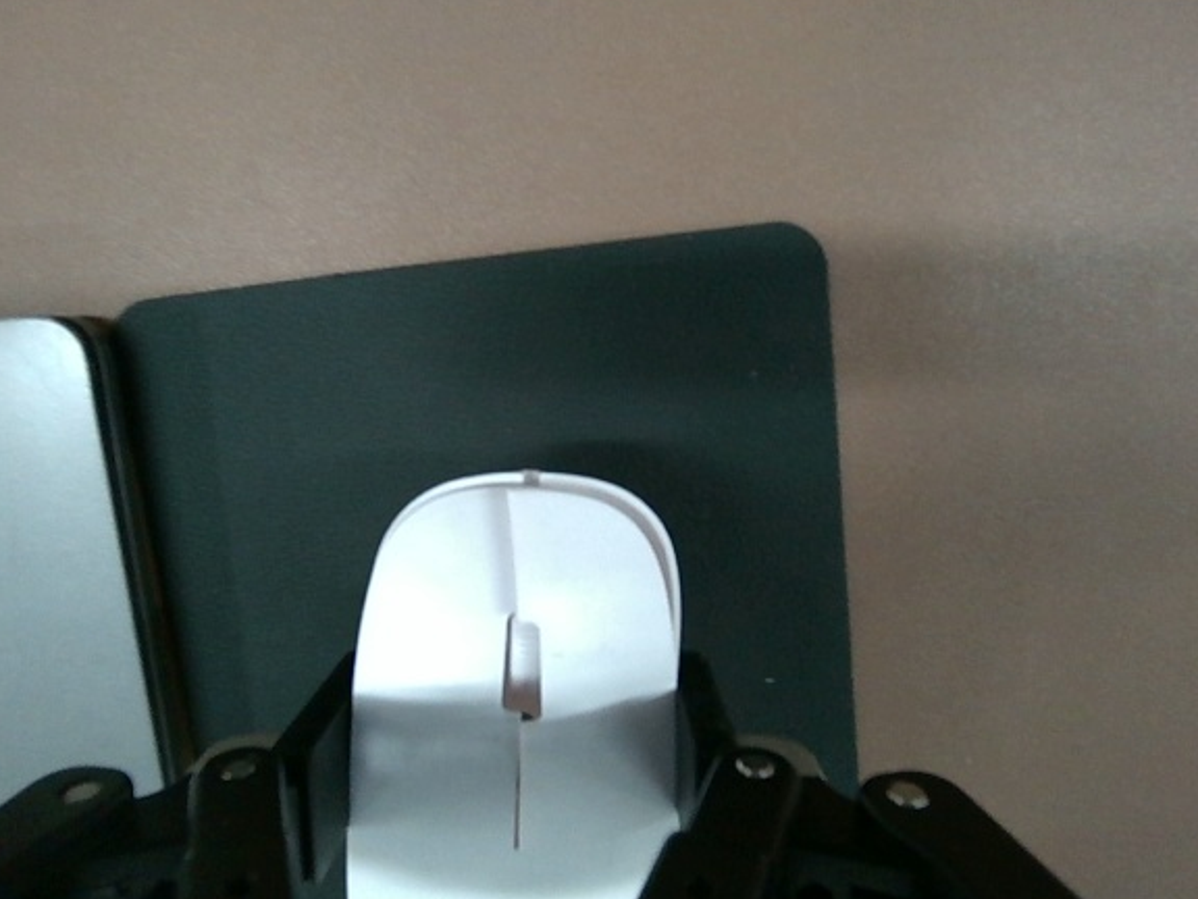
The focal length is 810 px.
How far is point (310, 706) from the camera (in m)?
0.136
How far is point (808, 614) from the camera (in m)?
0.191
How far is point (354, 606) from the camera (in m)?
0.192
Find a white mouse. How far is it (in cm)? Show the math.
Location: (512, 771)
Edge pixels: (354, 687), (674, 691)
Apparent size = sqrt((674 - 354)^2 + (691 - 687)^2) = 320 px
Actual size ≈ 5.3 cm
Depth = focal length * actual size / apparent size = 810 * 5.3 / 320 = 13.4 cm
